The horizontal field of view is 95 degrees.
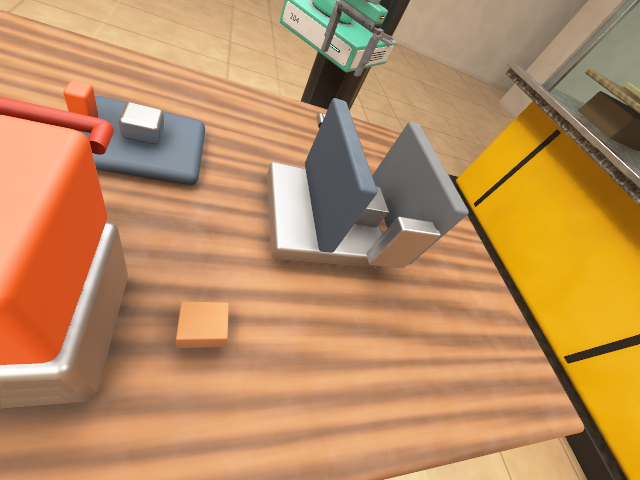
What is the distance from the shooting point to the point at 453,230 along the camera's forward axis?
2.559ft

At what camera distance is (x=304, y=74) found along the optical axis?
299.7 centimetres

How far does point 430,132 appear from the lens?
3.351m

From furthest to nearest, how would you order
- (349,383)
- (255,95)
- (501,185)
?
(501,185) → (255,95) → (349,383)

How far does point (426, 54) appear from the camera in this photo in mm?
5362

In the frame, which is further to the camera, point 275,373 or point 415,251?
point 415,251

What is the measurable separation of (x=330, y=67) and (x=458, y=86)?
479.4 centimetres

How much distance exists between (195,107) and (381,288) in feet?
1.896

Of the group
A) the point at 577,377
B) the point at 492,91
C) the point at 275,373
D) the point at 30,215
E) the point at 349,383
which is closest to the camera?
the point at 30,215

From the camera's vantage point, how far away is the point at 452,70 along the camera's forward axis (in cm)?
551.3

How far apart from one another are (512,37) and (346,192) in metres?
6.996

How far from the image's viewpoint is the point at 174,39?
2.449 meters

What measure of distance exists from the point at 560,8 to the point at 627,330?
627.7 centimetres

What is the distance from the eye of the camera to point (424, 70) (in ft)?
15.695

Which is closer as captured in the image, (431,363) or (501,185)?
(431,363)

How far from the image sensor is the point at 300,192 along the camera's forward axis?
22.84 inches

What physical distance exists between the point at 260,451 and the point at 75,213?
319 mm

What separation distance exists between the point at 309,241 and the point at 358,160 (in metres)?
0.165

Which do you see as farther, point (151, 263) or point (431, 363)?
point (431, 363)

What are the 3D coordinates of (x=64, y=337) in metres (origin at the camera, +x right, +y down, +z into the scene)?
(-0.198, 0.075, 0.227)

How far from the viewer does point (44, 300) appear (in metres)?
0.190

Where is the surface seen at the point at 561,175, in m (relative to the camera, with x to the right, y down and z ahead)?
(1.471, -0.393, 1.790)

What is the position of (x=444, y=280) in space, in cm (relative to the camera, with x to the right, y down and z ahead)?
(27.5, 8.9, 64.9)
